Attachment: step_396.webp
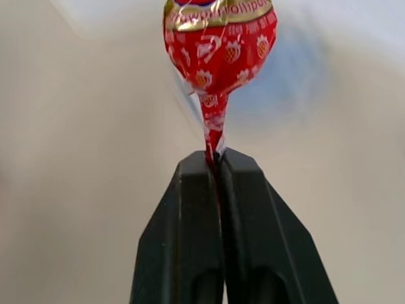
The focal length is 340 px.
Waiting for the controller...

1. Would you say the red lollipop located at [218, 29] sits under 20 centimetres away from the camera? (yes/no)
Yes
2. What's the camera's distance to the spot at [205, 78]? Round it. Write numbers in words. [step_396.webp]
Eight centimetres
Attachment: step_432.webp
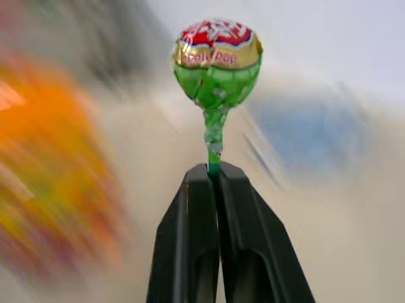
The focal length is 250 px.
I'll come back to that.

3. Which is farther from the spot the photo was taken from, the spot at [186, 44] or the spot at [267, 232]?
The spot at [186, 44]
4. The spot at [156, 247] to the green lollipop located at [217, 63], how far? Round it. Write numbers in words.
Six centimetres
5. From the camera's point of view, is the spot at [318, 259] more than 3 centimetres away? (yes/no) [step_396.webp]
Yes
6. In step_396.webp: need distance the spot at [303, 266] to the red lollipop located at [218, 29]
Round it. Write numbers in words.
Five centimetres
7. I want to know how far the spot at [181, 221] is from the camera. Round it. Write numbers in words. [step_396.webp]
Seven centimetres
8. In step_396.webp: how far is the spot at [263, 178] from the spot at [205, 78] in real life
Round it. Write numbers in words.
Three centimetres
